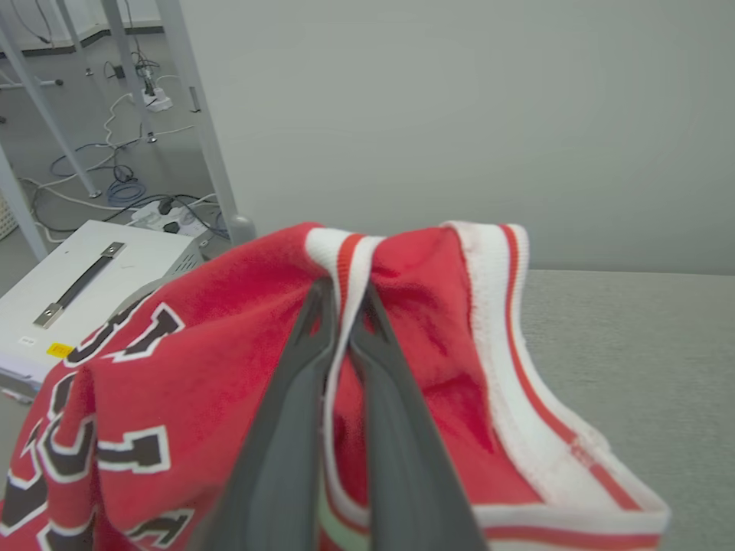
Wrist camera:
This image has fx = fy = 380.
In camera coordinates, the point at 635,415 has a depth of 26.9 cm.
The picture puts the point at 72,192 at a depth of 106.2 cm.
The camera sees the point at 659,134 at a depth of 47.1 cm.
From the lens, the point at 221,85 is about 44.7 cm away.
